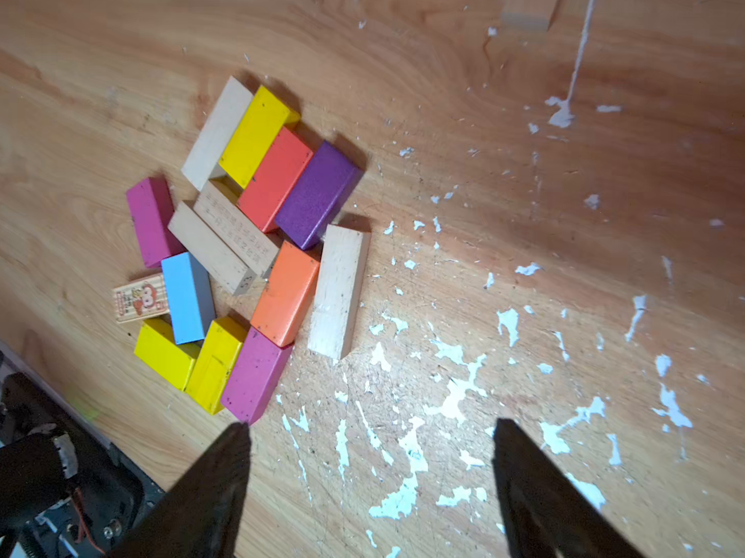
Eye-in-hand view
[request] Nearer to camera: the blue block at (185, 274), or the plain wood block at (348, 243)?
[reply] The plain wood block is nearer.
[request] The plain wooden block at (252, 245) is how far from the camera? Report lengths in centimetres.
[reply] The depth is 23.0 cm.
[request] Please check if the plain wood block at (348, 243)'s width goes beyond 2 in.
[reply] No.
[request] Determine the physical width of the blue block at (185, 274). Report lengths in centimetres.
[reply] Close to 3.1 cm.
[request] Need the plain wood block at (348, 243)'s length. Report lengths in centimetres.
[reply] 7.4 cm.
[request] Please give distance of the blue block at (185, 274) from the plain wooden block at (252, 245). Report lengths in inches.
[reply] Roughly 2.5 in in a straight line.
